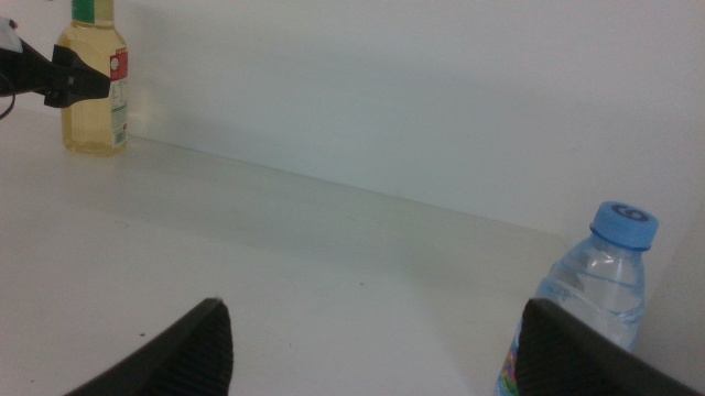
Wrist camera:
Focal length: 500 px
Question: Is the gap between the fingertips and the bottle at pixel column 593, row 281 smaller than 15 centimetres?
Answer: No.

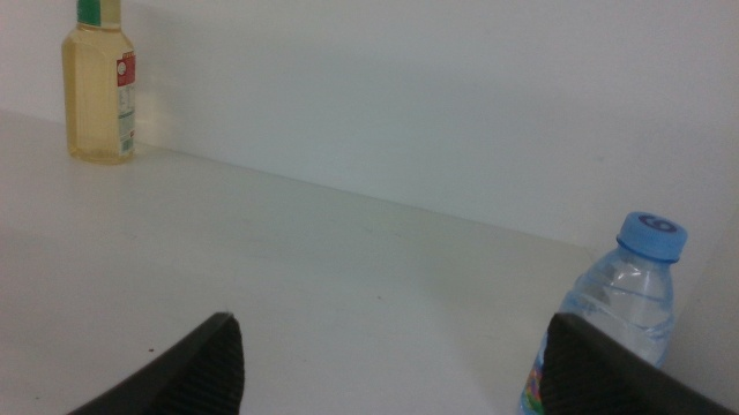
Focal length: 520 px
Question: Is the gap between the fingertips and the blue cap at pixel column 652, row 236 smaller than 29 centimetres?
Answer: Yes.

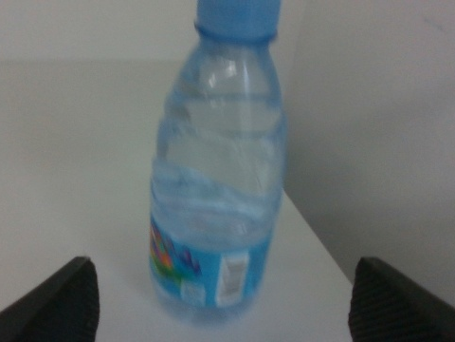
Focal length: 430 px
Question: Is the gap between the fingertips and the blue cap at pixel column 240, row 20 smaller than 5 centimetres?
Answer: No.

